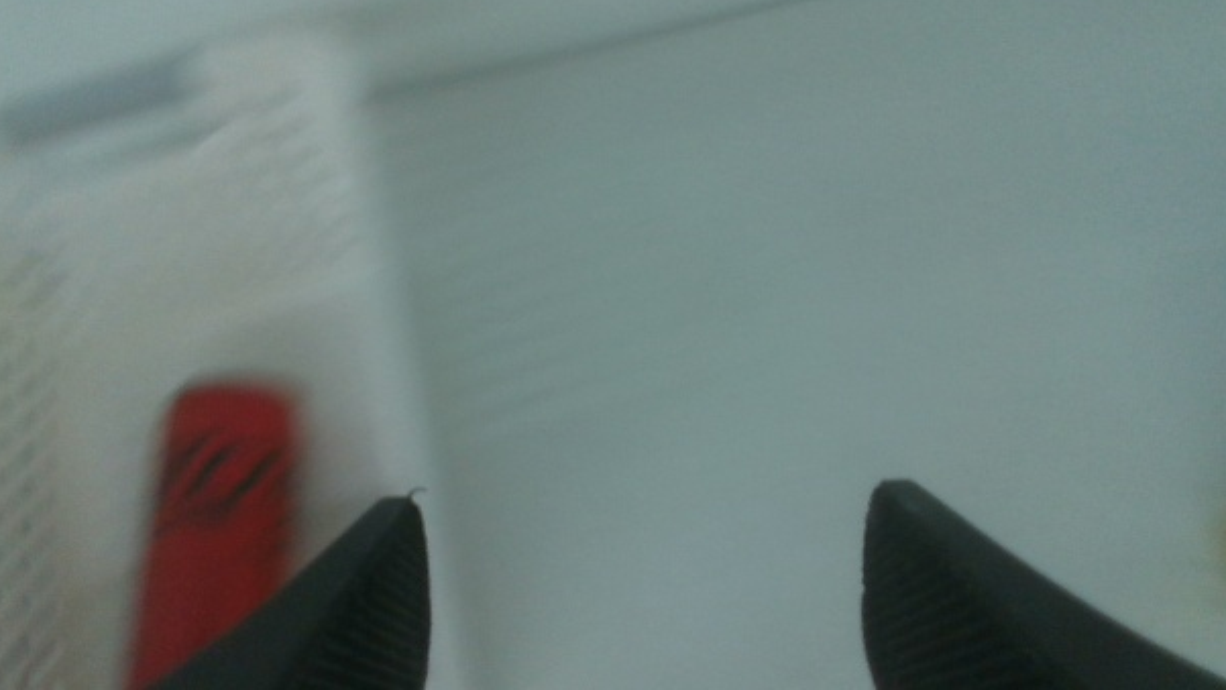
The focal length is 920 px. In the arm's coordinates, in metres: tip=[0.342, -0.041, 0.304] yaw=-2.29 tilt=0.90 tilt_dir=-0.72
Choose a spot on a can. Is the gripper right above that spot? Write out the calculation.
Can: at (218, 507)
Where the gripper would land: below the image
Gap right in the image ≈ -0.165 m
Gap up in the image ≈ 0.091 m
Image right, in the arm's axes = (cos(yaw), sin(yaw)) = (cos(-2.29), sin(-2.29)) = (-0.659, -0.752)
Image up, in the arm's axes = (-sin(yaw), cos(yaw)) = (0.752, -0.659)
Move = gap right × image right + gap up × image up = -0.165 × (-0.659, -0.752) + 0.091 × (0.752, -0.659) = (0.177, 0.064) m
Goal = tip + move = (0.342, -0.041) + (0.177, 0.064) = (0.519, 0.023) m
Length of the move = √(0.177² + 0.064²) = 0.188 m
Lined up (within 0.02 m)? 0.188 ≥ 0.02, so no
